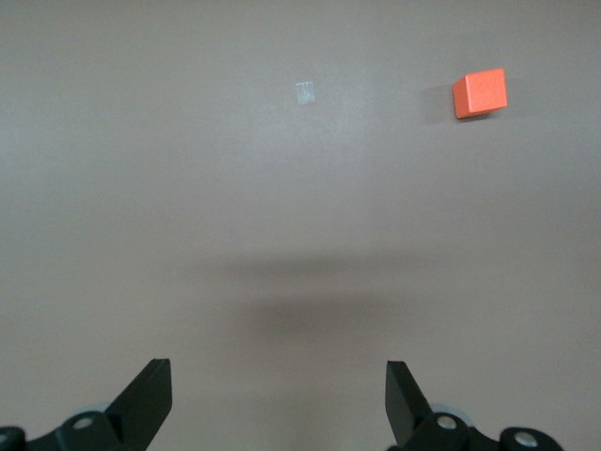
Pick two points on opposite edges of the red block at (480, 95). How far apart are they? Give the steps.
Actual size ≈ 5.4 cm
Opposite edges: (476, 72), (483, 113)
Size in the image = √((483 - 476)² + (113 - 72)²) = 42 px
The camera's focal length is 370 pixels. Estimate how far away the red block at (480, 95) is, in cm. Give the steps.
Depth = focal length × actual size / size in the image = 370 × 5.4 / 42 = 47.6 cm
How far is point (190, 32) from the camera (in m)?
0.516
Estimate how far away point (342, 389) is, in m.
0.577
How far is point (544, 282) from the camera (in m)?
0.541
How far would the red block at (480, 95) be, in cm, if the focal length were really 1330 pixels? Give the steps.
Depth = focal length × actual size / size in the image = 1330 × 5.4 / 42 = 171.0 cm
